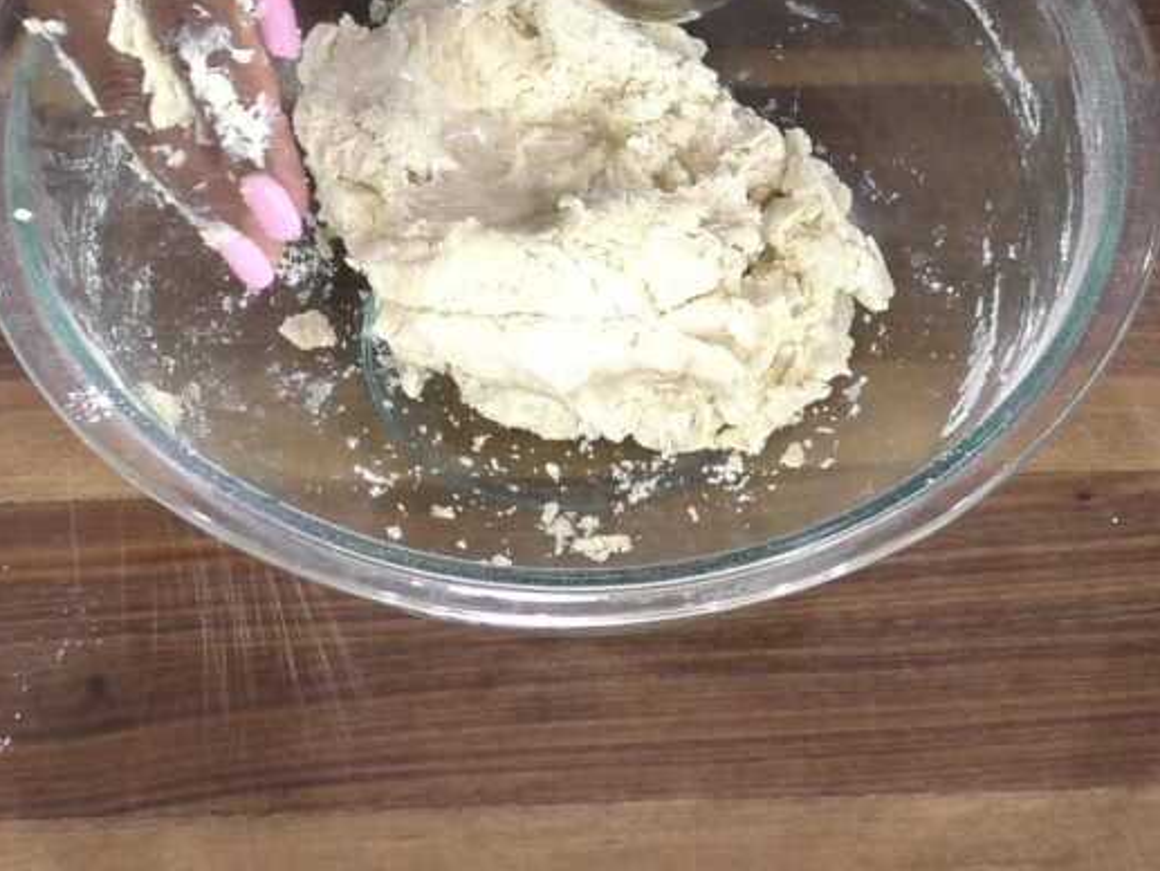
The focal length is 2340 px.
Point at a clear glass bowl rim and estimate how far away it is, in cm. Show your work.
Position in the image: (687, 582)
Edges: (37, 380), (1156, 223)
Apparent size = √((1156 − 37)² + (380 − 223)²) = 1130 px
True size ≈ 25.5 cm
Depth = focal length × true size / apparent size = 2340 × 25.5 / 1130 = 52.8 cm
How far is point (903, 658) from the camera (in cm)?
55.5
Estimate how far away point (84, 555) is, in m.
0.571
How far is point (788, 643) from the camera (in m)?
0.557
